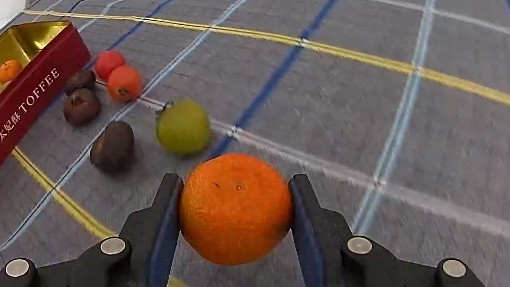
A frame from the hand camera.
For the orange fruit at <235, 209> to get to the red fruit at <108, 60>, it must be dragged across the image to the left.
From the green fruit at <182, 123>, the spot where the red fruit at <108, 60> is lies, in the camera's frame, 9 centimetres left, 5 centimetres up and 9 centimetres forward.
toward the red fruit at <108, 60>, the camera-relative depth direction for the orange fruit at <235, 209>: farther
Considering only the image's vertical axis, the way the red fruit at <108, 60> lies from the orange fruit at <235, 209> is up.
